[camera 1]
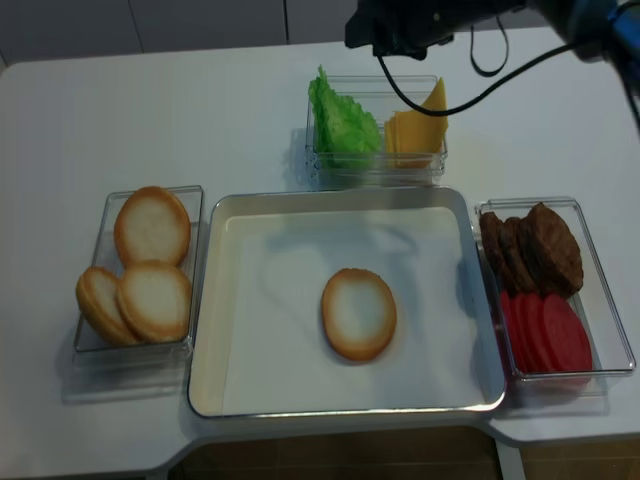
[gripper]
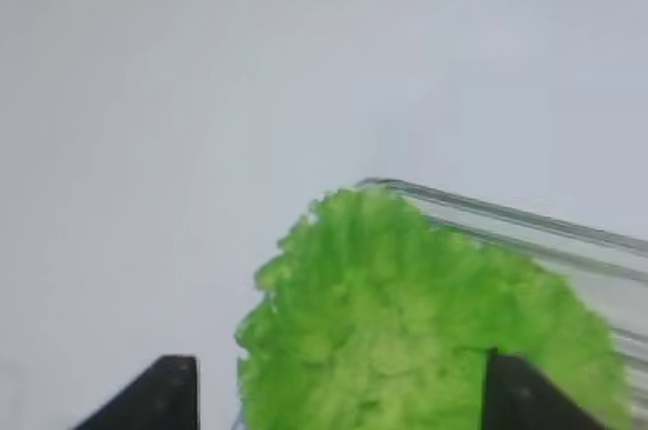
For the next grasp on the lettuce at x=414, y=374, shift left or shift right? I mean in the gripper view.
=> Going by the photo, right.
